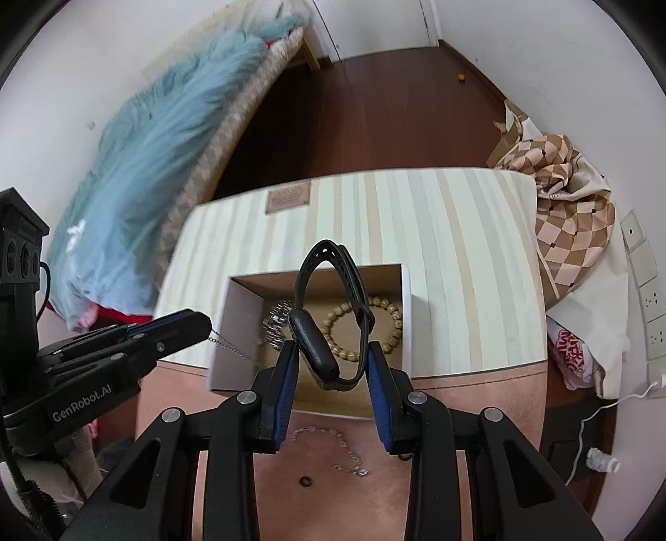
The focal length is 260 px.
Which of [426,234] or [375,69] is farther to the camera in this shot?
[375,69]

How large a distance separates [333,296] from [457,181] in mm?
218

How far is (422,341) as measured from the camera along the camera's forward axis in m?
0.235

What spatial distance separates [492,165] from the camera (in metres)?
0.624

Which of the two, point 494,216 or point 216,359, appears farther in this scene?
point 494,216

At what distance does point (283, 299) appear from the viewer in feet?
0.969

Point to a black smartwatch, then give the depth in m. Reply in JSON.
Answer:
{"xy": [316, 350], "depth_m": 0.105}

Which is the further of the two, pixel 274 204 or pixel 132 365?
pixel 274 204

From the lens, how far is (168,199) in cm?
46.9

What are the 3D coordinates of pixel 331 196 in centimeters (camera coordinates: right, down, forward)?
(0.2, -12.0, 34.1)

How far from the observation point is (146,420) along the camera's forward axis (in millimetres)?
311

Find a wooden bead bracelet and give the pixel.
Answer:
[397,324]

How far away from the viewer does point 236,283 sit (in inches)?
10.23

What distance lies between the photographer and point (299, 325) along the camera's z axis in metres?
0.114

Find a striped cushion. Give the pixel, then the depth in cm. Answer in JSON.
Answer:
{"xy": [458, 232], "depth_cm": 26.2}

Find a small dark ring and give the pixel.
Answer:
(306, 481)

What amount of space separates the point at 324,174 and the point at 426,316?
0.919 metres

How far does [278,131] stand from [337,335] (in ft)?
4.652

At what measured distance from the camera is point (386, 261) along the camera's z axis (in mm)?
279

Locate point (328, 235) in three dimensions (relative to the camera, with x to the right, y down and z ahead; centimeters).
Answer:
(-0.3, -5.9, 31.8)

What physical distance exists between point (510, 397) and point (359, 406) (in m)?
0.151

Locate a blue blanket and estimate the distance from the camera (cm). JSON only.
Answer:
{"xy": [137, 165], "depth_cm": 41.5}

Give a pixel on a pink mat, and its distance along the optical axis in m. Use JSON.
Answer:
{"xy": [478, 396], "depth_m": 0.195}
